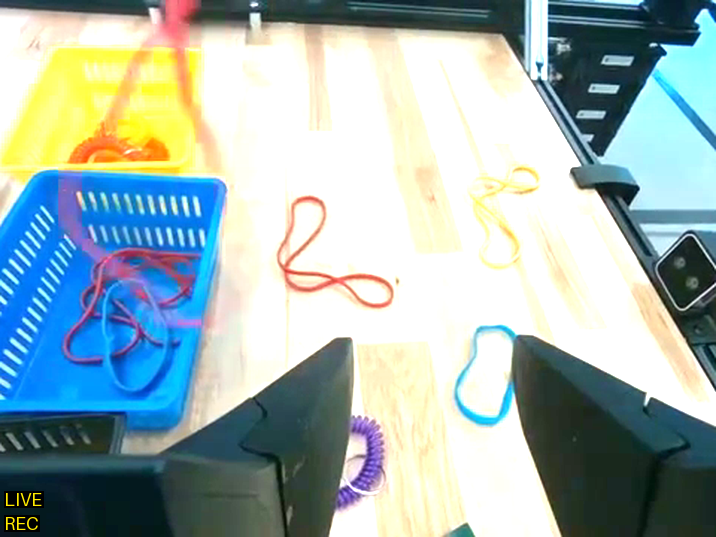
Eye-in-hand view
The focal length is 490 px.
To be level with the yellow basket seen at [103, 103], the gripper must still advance 332 millimetres.
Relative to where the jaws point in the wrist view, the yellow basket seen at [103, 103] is 52 millimetres up.
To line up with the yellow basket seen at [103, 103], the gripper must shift left.
